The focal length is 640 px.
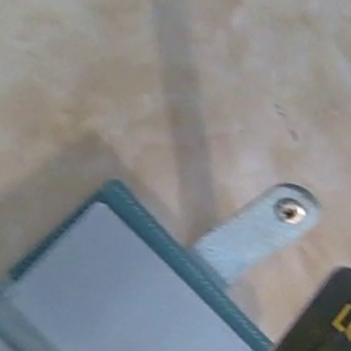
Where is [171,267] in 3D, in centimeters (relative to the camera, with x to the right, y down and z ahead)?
(-0.1, 3.4, 23.2)

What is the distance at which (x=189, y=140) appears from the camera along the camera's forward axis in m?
0.277

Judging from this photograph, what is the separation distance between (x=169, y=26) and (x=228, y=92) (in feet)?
0.131

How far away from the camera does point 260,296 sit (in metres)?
0.262

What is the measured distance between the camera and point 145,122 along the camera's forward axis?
26.8 cm

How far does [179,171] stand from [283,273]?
0.063m

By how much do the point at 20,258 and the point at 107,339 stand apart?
39mm

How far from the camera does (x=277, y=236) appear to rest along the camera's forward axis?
0.242 m

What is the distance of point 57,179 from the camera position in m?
0.232

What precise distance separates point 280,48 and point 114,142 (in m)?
0.130

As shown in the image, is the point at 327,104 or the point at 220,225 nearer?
the point at 220,225

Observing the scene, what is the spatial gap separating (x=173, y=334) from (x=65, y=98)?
0.325 feet

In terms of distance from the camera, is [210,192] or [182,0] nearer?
[210,192]

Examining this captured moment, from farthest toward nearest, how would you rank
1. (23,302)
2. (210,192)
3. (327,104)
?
1. (327,104)
2. (210,192)
3. (23,302)

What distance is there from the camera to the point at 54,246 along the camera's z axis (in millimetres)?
211

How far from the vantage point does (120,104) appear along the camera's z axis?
26.4cm

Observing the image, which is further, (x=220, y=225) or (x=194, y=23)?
(x=194, y=23)

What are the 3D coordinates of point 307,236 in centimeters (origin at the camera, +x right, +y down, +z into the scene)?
(6.1, 2.8, 29.3)

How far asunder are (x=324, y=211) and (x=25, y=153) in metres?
0.149

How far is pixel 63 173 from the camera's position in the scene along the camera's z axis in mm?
235

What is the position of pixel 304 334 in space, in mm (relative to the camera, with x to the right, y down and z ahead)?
(19, 23, 90)

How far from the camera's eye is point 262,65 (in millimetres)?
328

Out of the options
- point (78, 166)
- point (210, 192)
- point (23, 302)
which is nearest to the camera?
point (23, 302)
